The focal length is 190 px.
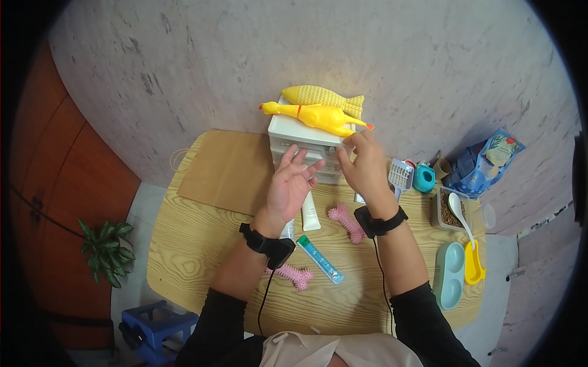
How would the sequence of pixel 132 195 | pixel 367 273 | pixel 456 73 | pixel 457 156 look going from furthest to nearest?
pixel 132 195 → pixel 457 156 → pixel 367 273 → pixel 456 73

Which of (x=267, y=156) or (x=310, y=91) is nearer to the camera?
(x=310, y=91)

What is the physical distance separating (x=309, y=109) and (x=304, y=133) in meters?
0.05

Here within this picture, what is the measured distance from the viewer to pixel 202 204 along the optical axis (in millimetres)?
499

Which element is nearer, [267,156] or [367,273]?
[367,273]

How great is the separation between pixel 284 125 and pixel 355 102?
0.601 ft

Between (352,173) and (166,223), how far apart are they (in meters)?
0.56

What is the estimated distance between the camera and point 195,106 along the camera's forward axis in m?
0.54

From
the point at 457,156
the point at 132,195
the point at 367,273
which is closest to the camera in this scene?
the point at 367,273

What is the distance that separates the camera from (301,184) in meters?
0.39

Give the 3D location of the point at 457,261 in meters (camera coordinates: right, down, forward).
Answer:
(0.483, 0.252, 0.379)

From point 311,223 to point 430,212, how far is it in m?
0.39

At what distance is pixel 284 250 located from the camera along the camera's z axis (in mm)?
331

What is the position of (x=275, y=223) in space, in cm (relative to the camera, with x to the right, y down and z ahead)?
(-4.4, 8.3, 34.4)

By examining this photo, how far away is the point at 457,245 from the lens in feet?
1.30

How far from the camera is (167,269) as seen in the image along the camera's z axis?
40.7 centimetres

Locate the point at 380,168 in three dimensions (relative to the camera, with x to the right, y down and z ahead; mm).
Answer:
(147, -19, 320)

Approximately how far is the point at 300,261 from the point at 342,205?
179mm

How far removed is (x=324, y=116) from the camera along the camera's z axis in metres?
0.37

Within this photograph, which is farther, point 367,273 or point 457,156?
point 457,156

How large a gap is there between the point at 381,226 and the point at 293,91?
34.9cm

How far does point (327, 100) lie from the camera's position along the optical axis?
0.41 m

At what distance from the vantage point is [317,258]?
0.44 m
